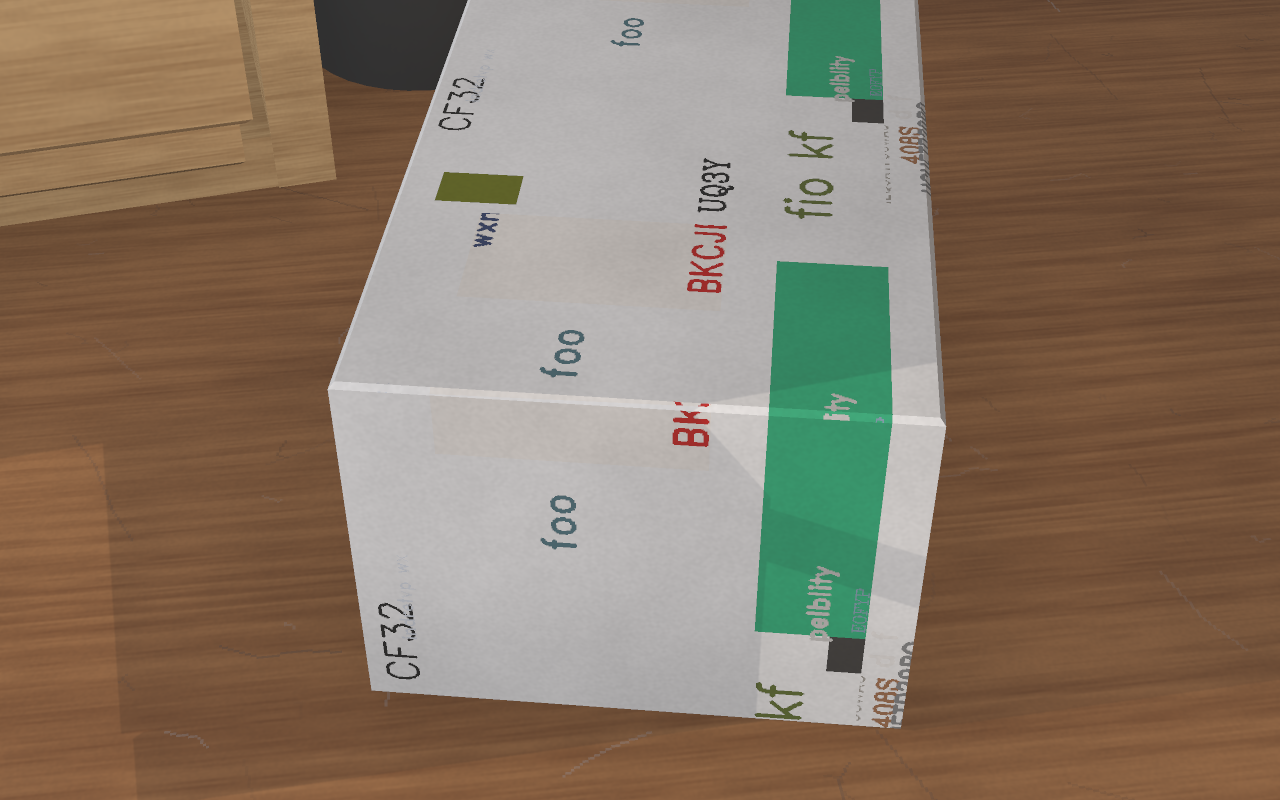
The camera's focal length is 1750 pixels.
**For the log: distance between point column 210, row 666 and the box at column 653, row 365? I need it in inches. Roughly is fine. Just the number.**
4

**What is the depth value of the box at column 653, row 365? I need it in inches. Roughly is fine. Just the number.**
9

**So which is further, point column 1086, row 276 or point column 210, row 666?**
point column 1086, row 276

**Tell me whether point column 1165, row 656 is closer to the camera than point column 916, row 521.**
no

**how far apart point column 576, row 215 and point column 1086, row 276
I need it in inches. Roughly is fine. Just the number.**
5

